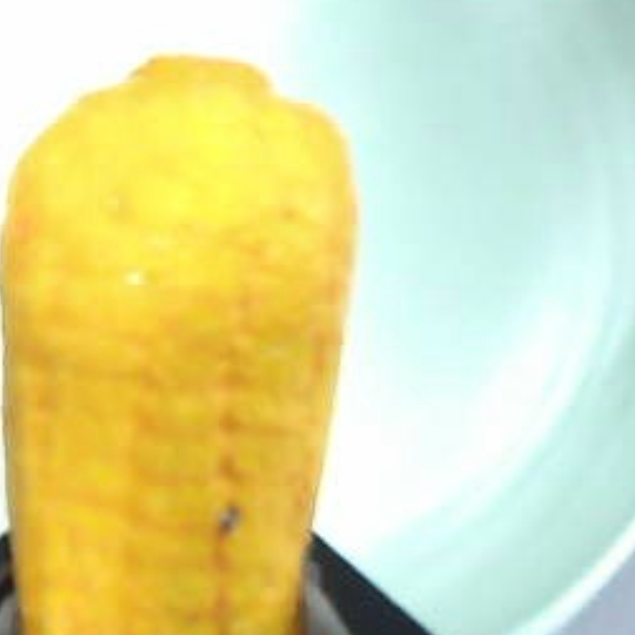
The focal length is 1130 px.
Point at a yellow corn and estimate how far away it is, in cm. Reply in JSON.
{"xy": [180, 225], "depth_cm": 9.7}
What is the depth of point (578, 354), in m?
0.259
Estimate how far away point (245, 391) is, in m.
0.100
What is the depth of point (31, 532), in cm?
10.7
